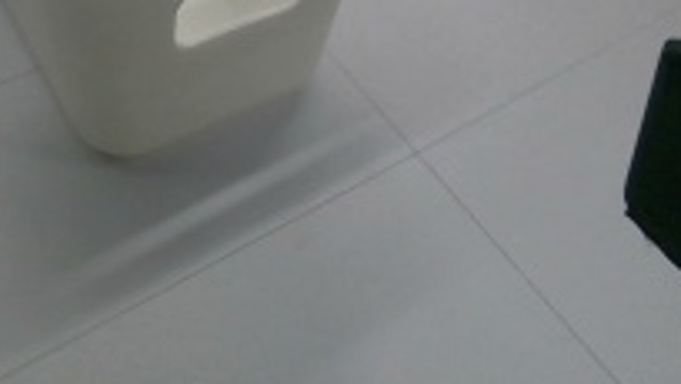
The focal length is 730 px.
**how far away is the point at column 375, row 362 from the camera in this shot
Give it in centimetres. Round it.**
Around 21 centimetres.

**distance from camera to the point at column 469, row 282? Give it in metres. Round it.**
Around 0.23 metres.

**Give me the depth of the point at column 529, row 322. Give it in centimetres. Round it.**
Around 22 centimetres.

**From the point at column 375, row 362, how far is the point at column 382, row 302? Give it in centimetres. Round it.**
Around 2 centimetres.

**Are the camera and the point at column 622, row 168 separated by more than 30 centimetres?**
No.

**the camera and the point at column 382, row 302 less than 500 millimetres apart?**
Yes.

